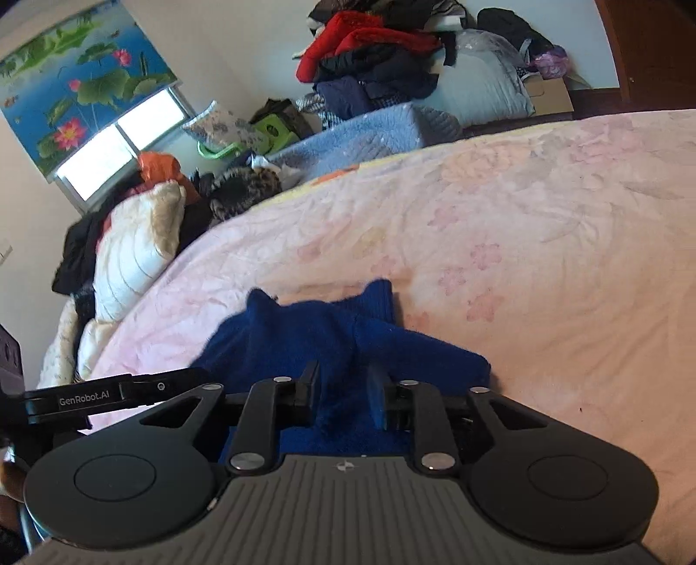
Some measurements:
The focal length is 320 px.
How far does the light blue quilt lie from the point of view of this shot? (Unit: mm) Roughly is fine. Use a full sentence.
The scene depth at the light blue quilt is 591mm.
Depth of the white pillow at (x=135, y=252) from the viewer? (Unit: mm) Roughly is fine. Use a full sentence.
The range from the camera to the white pillow at (x=135, y=252) is 537mm.
